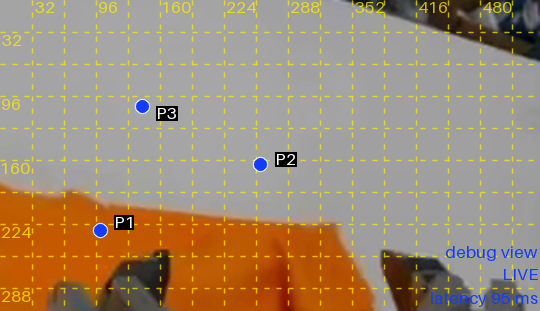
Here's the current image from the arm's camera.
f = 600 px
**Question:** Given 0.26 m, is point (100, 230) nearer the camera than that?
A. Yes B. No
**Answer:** B

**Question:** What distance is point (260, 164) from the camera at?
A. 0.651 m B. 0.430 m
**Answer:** B

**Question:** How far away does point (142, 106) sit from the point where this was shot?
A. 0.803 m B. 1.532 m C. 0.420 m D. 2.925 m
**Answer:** C

